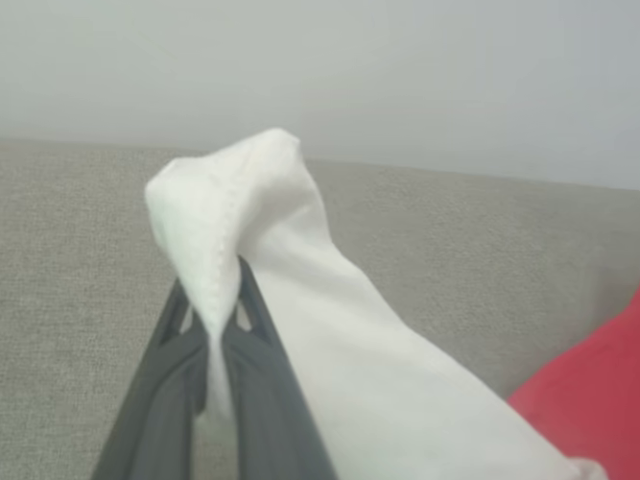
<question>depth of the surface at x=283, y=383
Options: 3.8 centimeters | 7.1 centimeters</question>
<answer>7.1 centimeters</answer>
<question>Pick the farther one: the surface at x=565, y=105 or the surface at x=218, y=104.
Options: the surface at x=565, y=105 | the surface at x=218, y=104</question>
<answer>the surface at x=565, y=105</answer>
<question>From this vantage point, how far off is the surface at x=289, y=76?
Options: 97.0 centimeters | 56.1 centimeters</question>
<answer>56.1 centimeters</answer>
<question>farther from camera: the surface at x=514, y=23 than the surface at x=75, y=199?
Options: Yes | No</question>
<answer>Yes</answer>
